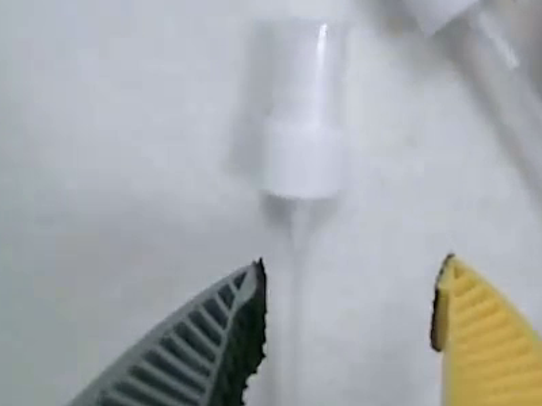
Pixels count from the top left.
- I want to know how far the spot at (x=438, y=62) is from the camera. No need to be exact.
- 16 cm
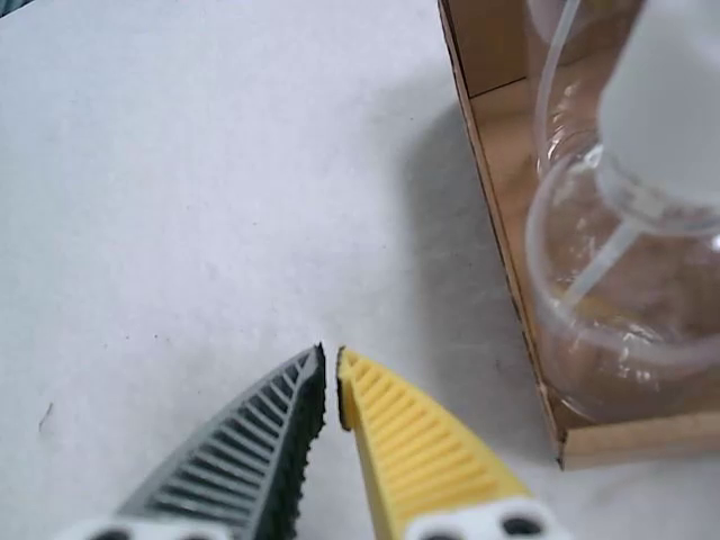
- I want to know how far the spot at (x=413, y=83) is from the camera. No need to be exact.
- 23 cm
